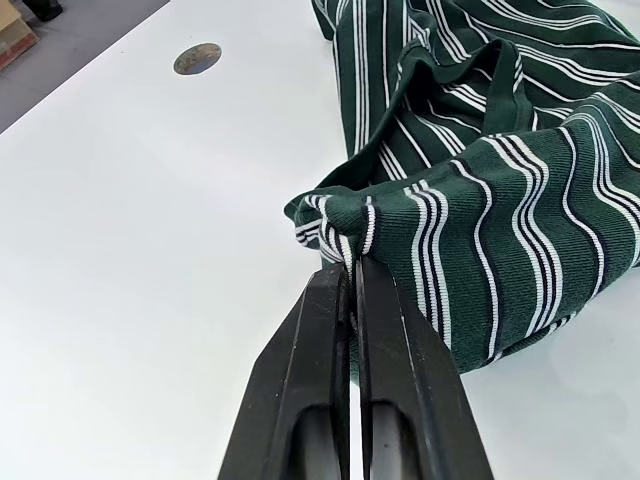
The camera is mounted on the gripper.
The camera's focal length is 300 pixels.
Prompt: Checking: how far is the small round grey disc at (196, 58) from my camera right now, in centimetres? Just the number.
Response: 35.9

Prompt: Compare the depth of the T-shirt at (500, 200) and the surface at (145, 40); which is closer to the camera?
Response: T-shirt at (500, 200)

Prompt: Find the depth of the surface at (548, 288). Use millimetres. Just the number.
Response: 121

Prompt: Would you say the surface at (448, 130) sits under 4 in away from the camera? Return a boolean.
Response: false

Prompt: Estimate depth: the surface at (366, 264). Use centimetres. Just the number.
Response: 8.9

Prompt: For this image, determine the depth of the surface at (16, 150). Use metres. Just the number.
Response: 0.334

